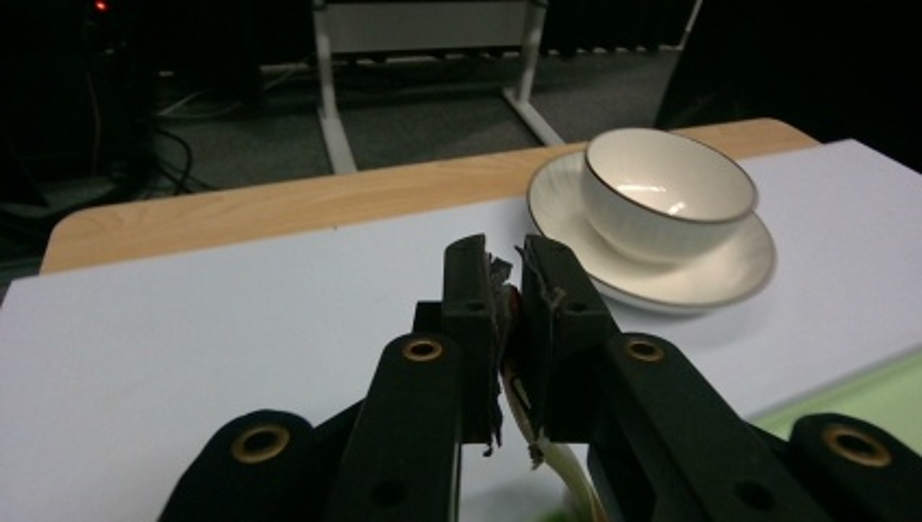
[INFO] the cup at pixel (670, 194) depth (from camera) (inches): 14
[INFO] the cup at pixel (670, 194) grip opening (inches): 4
